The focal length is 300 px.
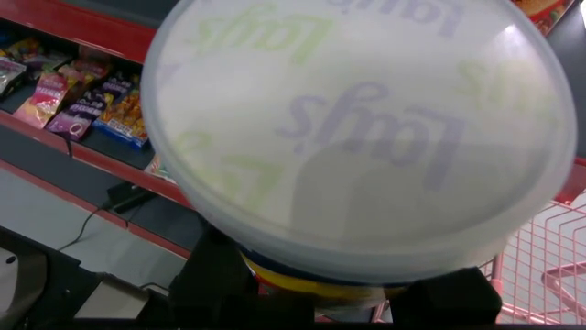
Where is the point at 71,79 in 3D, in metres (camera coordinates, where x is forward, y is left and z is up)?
(0.827, 0.602, 0.237)

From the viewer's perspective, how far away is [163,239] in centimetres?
104.8

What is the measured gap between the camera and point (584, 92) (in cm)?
26.5

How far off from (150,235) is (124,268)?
15.2 centimetres

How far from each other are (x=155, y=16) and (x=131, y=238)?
1010 millimetres

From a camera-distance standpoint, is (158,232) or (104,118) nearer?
(104,118)

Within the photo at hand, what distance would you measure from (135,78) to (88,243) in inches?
26.57

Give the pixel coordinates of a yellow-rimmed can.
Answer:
(366, 137)

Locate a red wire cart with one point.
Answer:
(540,266)

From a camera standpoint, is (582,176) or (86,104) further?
(86,104)

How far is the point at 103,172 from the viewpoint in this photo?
1.147 meters

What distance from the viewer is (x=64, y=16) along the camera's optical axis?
0.347 meters

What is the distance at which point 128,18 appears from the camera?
321 mm

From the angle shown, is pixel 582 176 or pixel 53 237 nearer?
pixel 582 176

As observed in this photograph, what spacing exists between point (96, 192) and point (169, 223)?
1.027 ft

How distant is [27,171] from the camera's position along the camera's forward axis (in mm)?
1167

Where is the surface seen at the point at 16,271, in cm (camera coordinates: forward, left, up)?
(29.0, 26.2, -10.3)

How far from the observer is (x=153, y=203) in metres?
1.103

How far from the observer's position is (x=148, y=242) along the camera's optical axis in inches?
43.64
